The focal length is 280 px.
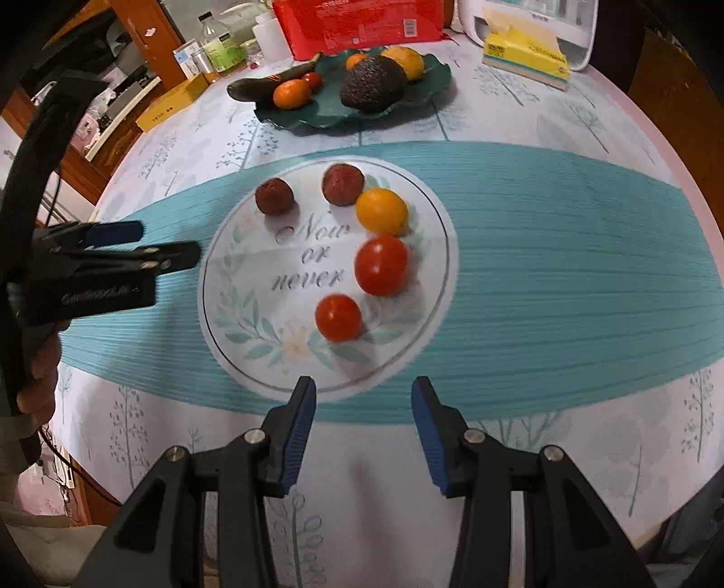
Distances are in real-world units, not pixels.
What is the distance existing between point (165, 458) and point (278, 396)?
105 mm

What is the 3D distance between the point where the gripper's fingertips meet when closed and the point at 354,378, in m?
0.031

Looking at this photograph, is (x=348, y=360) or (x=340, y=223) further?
(x=340, y=223)

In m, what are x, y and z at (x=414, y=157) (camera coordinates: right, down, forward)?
(0.044, -0.132, 0.208)

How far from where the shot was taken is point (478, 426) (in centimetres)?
13.8

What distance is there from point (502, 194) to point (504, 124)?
11.1 centimetres

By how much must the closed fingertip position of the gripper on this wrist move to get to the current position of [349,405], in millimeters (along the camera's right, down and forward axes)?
(-9, 19, 25)

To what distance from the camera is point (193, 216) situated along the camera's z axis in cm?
23.4

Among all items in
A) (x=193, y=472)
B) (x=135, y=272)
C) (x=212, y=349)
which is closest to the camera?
(x=193, y=472)

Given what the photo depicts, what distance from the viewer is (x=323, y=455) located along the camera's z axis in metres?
0.147

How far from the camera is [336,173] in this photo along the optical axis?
17.9cm

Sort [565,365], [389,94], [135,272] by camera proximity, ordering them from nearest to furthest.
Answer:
[135,272], [565,365], [389,94]

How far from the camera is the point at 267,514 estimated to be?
0.137 metres

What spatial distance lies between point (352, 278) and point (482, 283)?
8.5cm

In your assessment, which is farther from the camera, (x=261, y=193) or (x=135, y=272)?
(x=261, y=193)

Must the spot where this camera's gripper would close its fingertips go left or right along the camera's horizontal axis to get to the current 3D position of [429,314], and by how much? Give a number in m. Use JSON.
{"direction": "right", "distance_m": 0.039}

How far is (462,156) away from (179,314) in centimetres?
27.8

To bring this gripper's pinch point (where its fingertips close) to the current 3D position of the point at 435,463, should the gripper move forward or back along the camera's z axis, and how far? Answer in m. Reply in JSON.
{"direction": "back", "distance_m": 0.052}

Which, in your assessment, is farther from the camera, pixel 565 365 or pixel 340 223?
pixel 340 223

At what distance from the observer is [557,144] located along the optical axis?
19.2 cm

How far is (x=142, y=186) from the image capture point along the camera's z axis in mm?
298

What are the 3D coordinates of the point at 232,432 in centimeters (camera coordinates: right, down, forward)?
(-8.9, 8.2, 15.9)

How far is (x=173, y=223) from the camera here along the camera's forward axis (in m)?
0.240

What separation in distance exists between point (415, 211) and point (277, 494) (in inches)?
7.35

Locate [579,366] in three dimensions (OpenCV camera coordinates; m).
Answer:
(0.138, 0.035, 0.135)

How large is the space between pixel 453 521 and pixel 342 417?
9.5cm

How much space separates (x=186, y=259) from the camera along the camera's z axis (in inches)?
5.74
